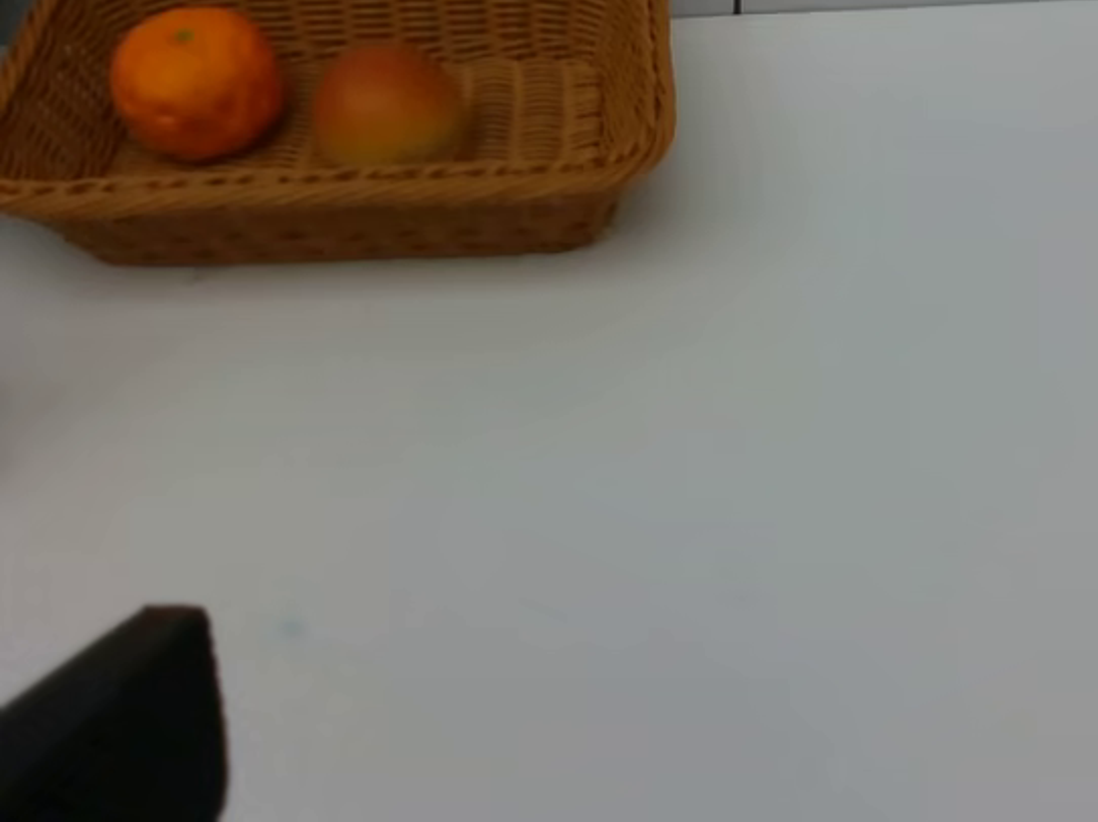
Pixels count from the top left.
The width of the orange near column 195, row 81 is 7 cm.
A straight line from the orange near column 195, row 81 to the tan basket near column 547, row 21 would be 17 cm long.
